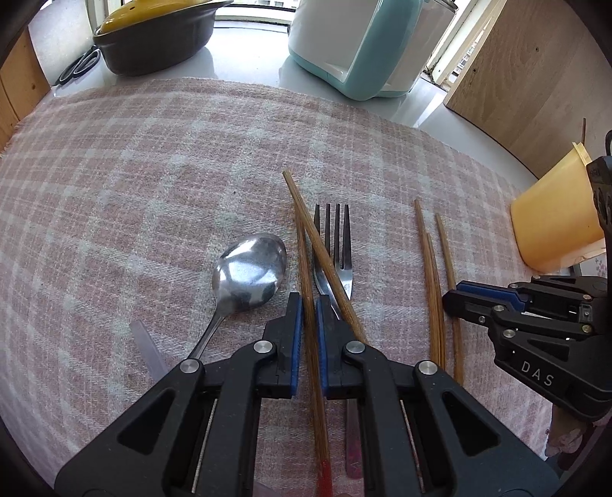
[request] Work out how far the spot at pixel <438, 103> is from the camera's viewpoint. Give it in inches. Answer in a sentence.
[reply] The spot at pixel <438, 103> sits 10.8 inches from the camera.
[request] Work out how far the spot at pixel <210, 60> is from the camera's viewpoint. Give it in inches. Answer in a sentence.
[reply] The spot at pixel <210, 60> sits 7.8 inches from the camera.
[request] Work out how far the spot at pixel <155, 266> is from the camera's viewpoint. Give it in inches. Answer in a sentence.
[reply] The spot at pixel <155, 266> sits 4.5 inches from the camera.
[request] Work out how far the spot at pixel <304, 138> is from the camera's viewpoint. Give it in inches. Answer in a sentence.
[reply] The spot at pixel <304, 138> sits 6.7 inches from the camera.
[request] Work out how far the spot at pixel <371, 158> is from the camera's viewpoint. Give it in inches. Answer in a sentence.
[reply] The spot at pixel <371, 158> sits 7.0 inches from the camera.
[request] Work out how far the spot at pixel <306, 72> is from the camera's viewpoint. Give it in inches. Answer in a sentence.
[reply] The spot at pixel <306, 72> sits 8.5 inches from the camera.
